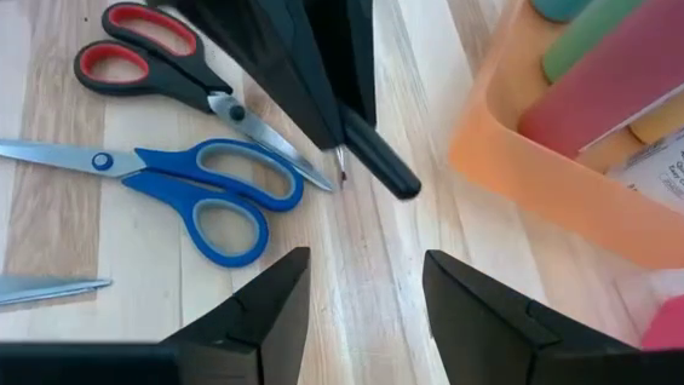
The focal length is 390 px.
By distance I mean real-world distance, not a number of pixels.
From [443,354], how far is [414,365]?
0.146 meters

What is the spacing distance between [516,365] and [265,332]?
40 millimetres

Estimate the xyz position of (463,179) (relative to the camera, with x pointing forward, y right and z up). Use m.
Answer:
(0.273, 0.083, 0.009)

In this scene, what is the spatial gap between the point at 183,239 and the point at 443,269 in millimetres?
178

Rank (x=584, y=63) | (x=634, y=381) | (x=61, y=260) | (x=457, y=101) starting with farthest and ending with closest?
(x=457, y=101)
(x=584, y=63)
(x=61, y=260)
(x=634, y=381)

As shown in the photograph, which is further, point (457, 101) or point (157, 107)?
point (457, 101)

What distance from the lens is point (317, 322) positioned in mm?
221

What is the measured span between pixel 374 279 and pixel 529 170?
111mm

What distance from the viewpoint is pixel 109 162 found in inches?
8.97

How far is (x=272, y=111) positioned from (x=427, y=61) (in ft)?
0.425

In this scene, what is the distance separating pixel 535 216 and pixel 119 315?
0.264 metres

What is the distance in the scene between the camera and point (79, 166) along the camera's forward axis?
22.5 centimetres

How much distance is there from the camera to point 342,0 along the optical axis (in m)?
0.136

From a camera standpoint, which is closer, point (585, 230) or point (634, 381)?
point (634, 381)

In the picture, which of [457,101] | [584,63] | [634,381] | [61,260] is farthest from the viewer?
[457,101]

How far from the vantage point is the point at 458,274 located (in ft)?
0.285

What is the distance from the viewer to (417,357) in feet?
0.731

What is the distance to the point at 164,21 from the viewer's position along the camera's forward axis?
273 millimetres

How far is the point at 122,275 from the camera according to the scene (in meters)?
0.212

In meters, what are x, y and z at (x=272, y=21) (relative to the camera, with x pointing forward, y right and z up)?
(0.118, -0.021, 0.051)

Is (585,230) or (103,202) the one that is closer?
(103,202)

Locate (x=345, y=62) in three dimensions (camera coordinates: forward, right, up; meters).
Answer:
(0.144, 0.001, 0.047)

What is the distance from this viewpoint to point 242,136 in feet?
0.840
